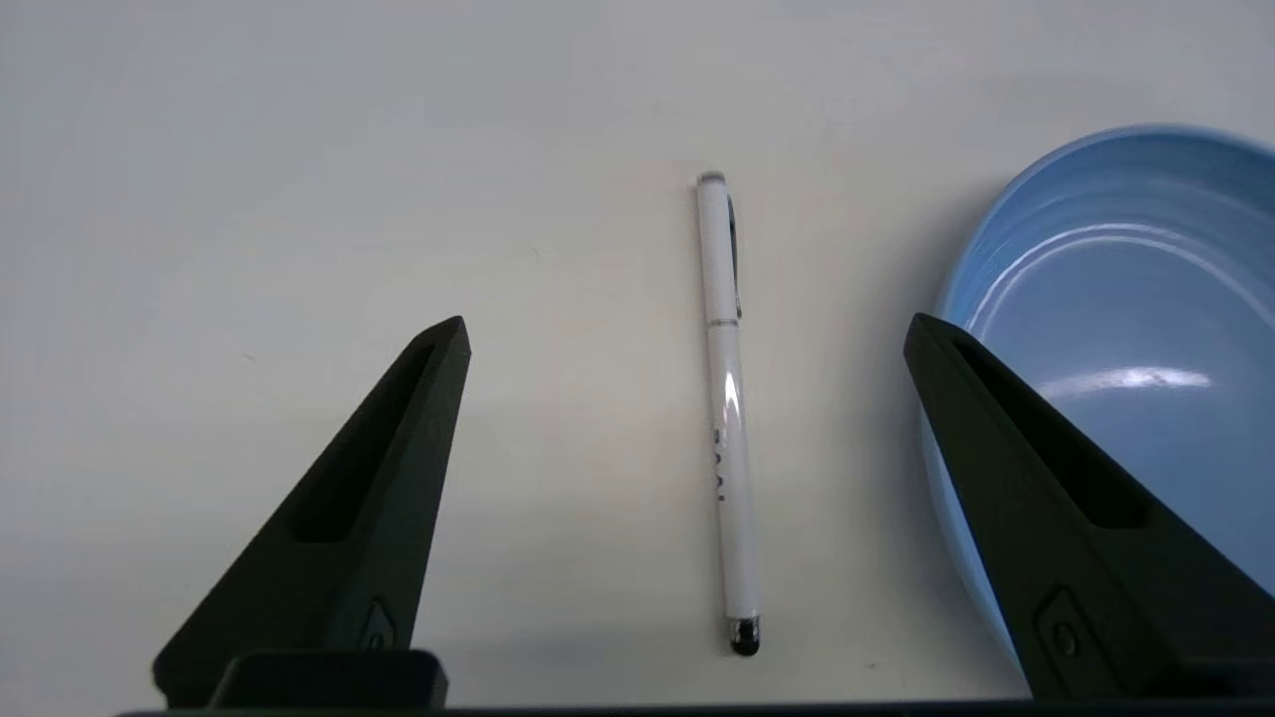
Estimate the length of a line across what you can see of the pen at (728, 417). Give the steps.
True span ≈ 14.1 cm
Opposite edges: (713, 172), (743, 654)
Span in the image = √((743 - 713)² + (654 - 172)²) = 483 px
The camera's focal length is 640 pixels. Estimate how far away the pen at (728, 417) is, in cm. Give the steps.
Depth = focal length · true span / span in the image = 640 · 14.1 / 483 = 18.7 cm
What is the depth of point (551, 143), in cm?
19.6
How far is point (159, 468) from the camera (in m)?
0.16
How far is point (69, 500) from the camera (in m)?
0.16
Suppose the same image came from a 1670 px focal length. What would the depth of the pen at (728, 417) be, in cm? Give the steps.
Depth = focal length · true span / span in the image = 1670 · 14.1 / 483 = 48.8 cm
